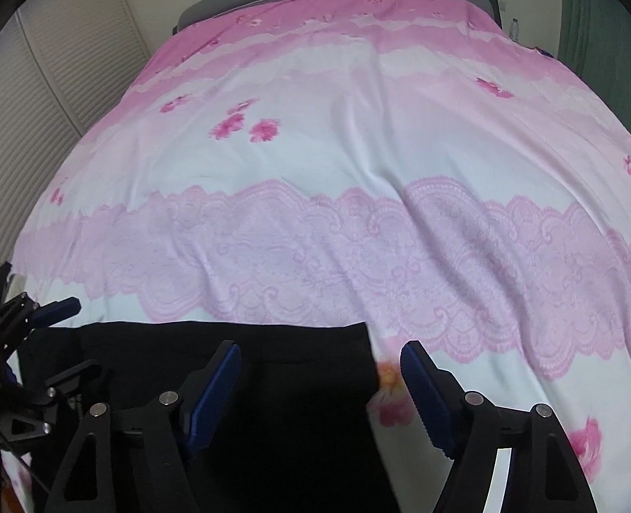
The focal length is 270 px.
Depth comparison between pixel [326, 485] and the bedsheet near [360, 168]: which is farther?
the bedsheet near [360, 168]
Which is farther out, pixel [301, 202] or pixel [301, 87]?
pixel [301, 87]
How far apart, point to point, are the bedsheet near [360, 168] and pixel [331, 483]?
9.0 in
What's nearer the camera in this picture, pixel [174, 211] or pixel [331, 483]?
pixel [331, 483]
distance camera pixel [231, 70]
18.1 in
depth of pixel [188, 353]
6.1 in
